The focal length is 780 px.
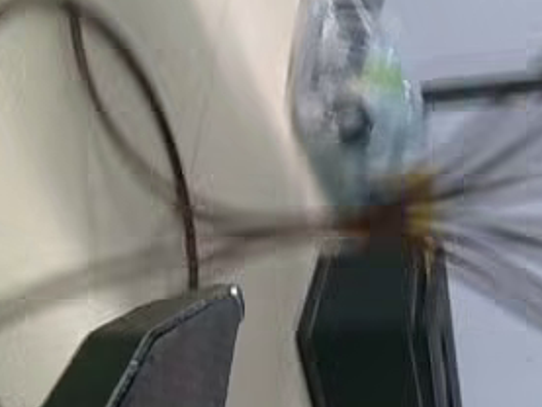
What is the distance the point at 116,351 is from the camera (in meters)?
0.077

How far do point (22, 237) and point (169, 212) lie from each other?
0.091 m

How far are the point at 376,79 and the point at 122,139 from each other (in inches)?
11.10

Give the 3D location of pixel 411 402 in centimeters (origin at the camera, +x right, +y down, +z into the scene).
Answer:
(8.7, 12.3, 46.6)

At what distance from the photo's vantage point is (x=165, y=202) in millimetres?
290

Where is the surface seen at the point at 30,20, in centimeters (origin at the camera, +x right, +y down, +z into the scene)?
(-6.4, -4.9, 22.5)

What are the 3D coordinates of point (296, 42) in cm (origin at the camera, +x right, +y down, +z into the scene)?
(1.8, -10.2, 50.4)

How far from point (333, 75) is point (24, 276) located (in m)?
0.328

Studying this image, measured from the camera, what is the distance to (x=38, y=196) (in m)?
0.215

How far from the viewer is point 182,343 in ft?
0.278

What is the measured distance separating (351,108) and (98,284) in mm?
302

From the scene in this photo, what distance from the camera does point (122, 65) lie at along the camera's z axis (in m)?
0.273

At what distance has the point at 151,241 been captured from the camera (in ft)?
0.900

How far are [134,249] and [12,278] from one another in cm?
6.4

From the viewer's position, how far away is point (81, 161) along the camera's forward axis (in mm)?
238

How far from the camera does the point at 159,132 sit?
29.3 cm

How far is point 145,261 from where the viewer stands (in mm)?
269
